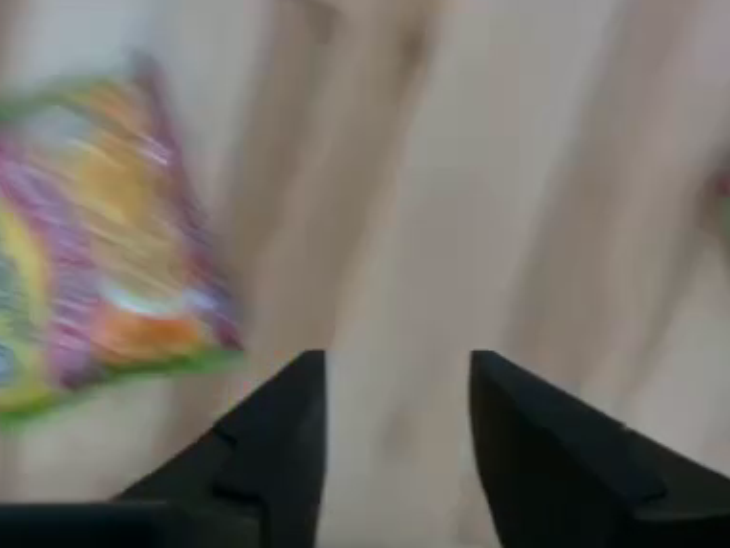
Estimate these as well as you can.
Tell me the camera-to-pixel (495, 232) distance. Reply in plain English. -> About 33.1 centimetres from the camera.
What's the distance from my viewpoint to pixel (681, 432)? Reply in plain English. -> The camera is 38.9 centimetres from pixel (681, 432).
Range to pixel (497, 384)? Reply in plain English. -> The depth is 9.1 centimetres.
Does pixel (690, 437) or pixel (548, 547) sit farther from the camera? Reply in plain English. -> Pixel (690, 437), by depth.
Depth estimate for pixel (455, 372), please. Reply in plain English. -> It's 34.0 centimetres away.
